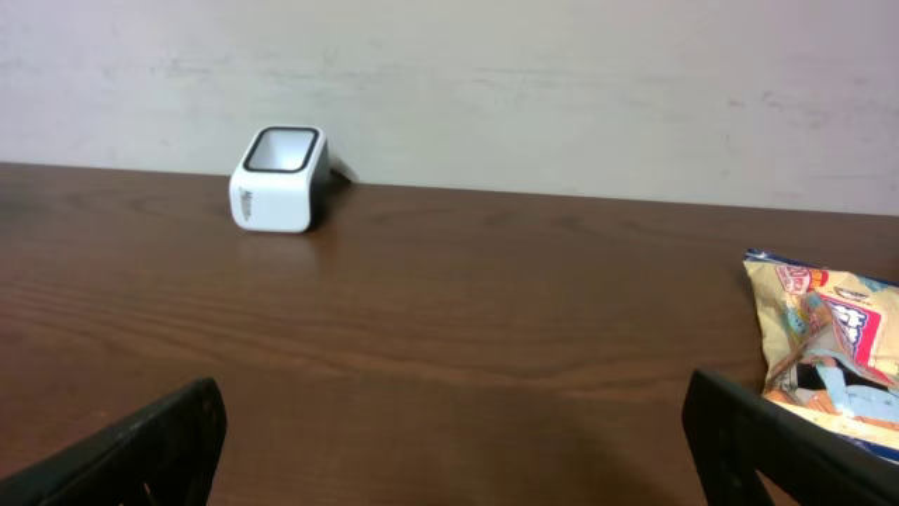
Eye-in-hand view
Input: Does the packet appear on the right-hand side relative to the gripper?
Output: yep
Input: What's the along-axis gap between the gripper tips and the packet?
Output: roughly 222 mm
